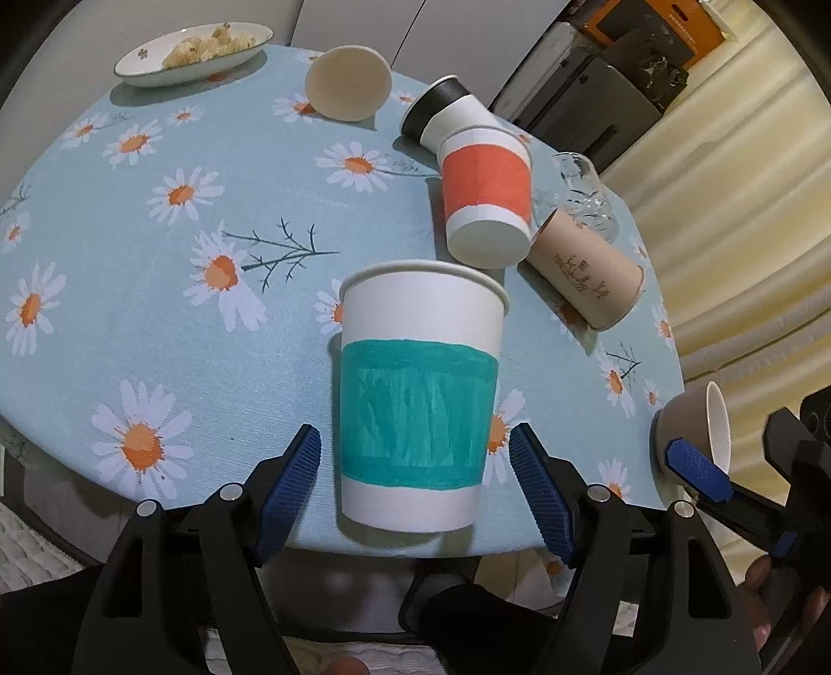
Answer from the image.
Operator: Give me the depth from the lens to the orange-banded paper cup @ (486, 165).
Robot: 7.1 in.
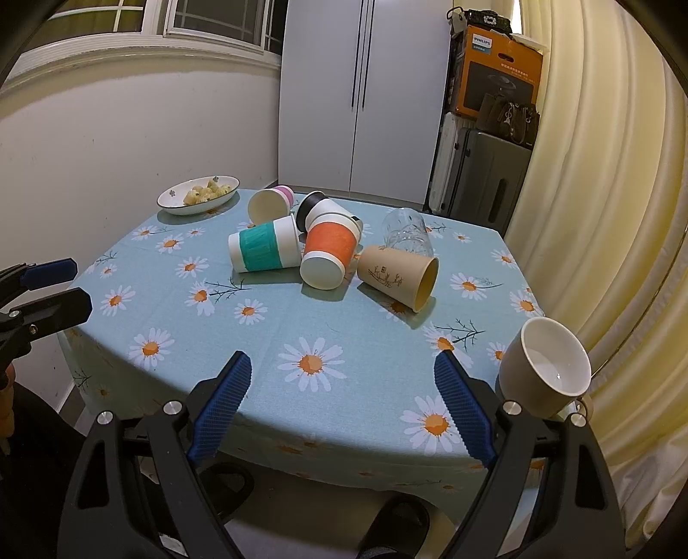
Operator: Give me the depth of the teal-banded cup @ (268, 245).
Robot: 12.7 in.
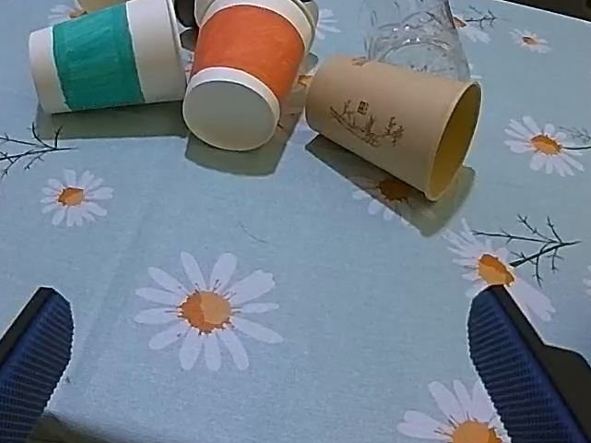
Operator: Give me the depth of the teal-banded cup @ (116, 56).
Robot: 12.6 in.
